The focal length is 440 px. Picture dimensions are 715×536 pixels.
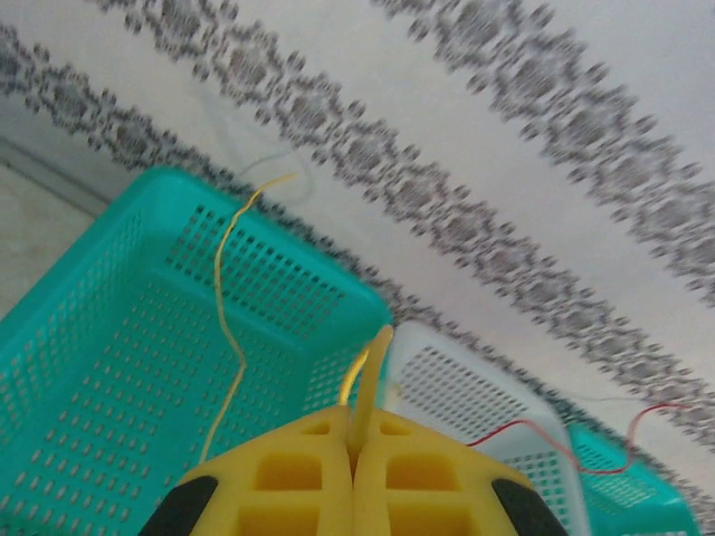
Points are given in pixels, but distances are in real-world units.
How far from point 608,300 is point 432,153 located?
0.248 m

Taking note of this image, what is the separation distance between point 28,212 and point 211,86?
0.200 meters

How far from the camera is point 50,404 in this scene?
12.44 inches

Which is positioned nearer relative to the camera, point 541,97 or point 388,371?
point 541,97

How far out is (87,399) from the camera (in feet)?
1.105

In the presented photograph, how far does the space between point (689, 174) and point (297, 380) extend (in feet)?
1.297

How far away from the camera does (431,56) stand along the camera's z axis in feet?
1.068

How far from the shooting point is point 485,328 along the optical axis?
508 millimetres

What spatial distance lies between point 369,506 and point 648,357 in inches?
21.98

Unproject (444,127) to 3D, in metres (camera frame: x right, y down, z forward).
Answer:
(0.077, -0.118, 0.361)

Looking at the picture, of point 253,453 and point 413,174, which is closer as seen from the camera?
point 253,453

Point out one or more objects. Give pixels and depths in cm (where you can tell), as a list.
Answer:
- teal basket (101, 380): 34.7 cm
- yellow cable (218, 292)

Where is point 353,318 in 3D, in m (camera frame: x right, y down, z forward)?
(0.004, 0.048, 0.447)

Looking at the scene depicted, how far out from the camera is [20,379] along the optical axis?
0.264 m

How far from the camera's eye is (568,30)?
0.301 m

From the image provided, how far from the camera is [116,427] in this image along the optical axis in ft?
1.101

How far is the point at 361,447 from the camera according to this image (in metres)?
0.073

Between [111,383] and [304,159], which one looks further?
[304,159]
